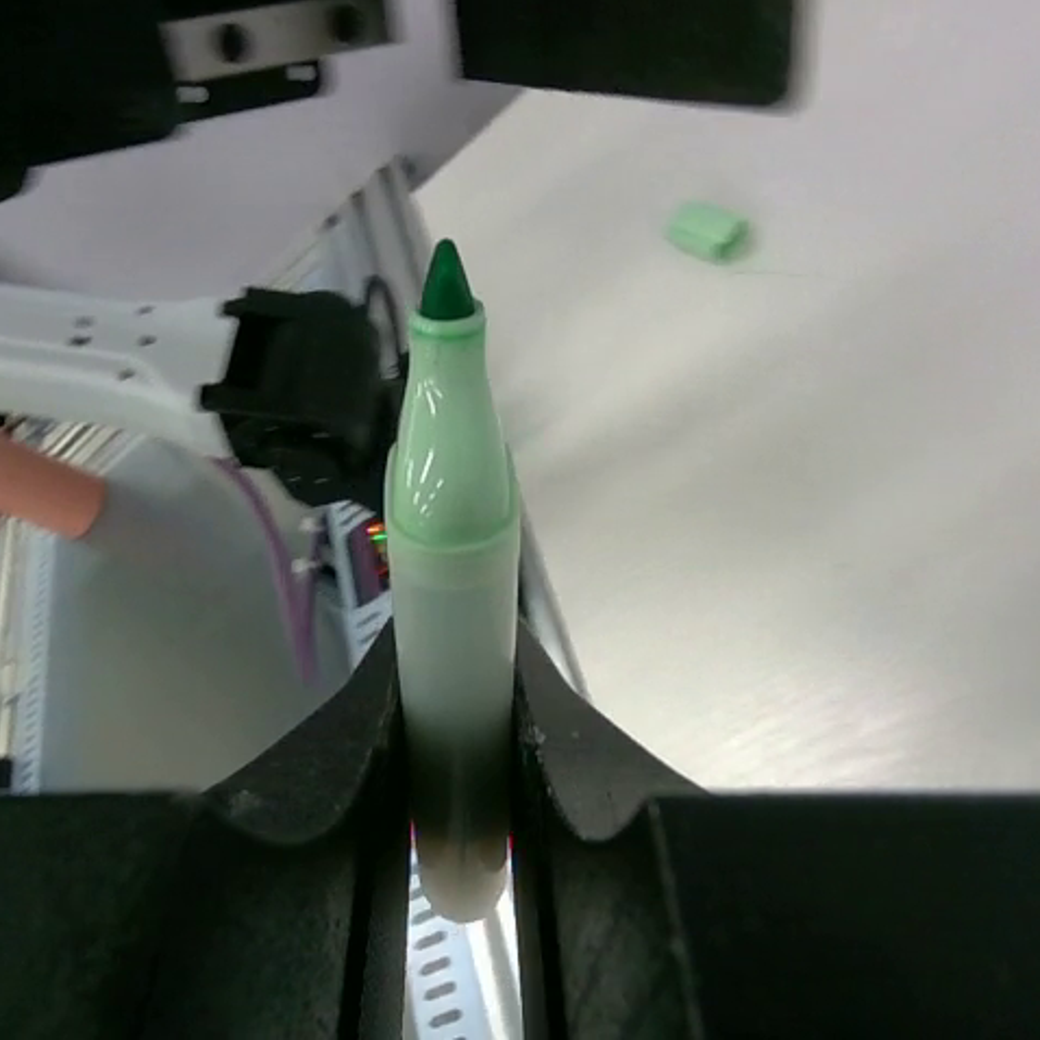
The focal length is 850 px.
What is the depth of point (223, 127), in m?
0.615
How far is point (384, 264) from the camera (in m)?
0.614
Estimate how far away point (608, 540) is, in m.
0.408
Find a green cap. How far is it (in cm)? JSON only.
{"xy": [447, 301], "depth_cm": 7.8}
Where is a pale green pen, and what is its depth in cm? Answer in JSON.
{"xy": [453, 516], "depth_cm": 8.4}
